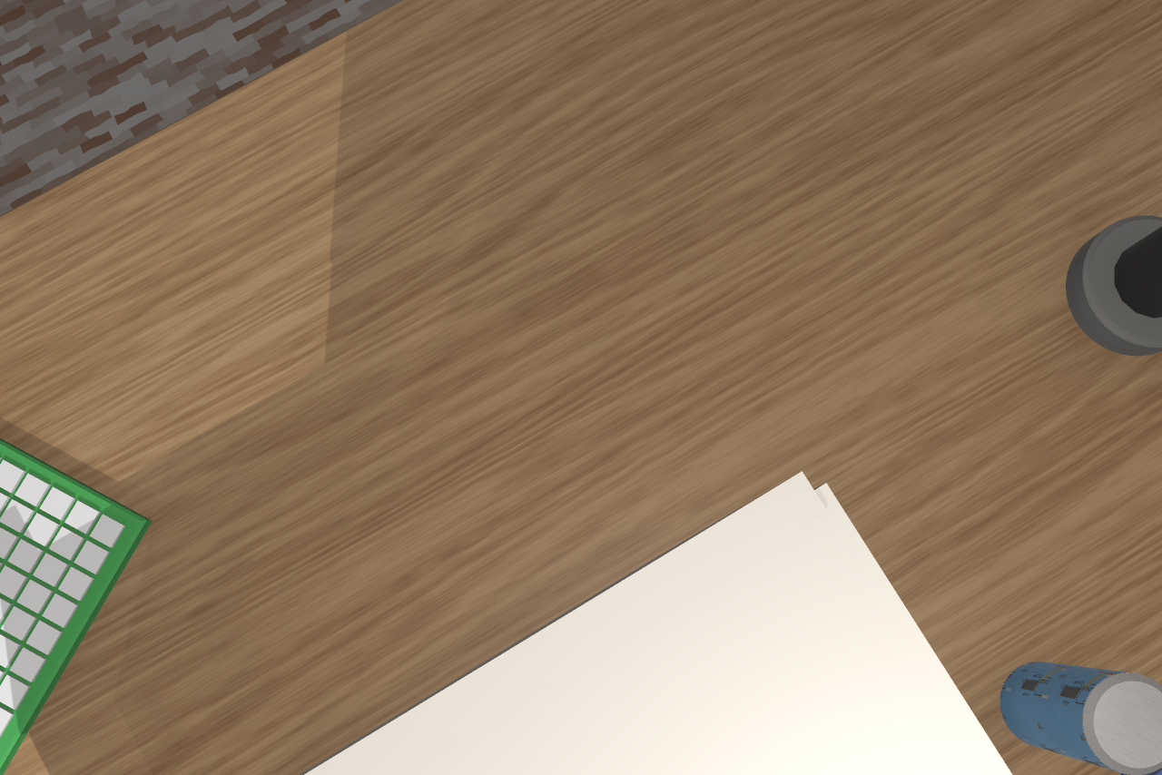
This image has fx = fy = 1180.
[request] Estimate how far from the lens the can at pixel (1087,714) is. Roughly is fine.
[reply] about 630 mm
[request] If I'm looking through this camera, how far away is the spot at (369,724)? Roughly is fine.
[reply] about 755 mm
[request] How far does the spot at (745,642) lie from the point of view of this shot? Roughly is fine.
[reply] about 269 mm
